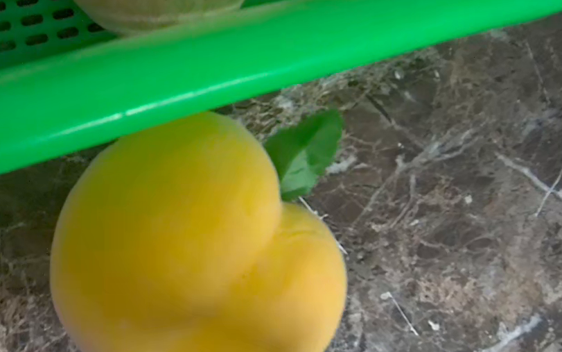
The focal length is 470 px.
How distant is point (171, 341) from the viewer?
0.106 m

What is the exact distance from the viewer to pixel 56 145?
0.069 metres

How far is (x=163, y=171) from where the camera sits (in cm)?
10.9

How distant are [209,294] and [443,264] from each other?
0.159m

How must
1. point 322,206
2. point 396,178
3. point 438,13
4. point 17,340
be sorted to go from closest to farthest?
point 438,13 → point 17,340 → point 322,206 → point 396,178

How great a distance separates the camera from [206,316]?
4.19 inches

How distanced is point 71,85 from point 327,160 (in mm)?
85

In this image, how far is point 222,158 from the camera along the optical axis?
0.373 feet

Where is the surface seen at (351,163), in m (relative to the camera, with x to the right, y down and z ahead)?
(0.027, -0.005, 0.220)

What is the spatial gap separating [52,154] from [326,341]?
9.0cm

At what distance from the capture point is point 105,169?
0.372 feet

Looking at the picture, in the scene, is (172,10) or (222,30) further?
(172,10)

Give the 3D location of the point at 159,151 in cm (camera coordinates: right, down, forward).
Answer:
(-3.0, -0.6, 11.2)

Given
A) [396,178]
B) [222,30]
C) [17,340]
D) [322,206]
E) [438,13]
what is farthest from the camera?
[396,178]

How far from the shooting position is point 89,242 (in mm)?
105

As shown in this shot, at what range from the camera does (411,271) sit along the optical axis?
23.1 centimetres

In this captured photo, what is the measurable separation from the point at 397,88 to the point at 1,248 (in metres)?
0.183

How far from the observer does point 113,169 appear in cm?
11.2

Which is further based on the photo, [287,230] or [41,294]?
[41,294]

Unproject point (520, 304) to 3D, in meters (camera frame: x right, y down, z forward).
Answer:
(0.105, 0.056, 0.260)

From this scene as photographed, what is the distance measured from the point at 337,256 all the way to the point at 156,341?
0.051 meters

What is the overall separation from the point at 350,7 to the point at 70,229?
80 millimetres

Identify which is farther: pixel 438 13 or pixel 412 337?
pixel 412 337
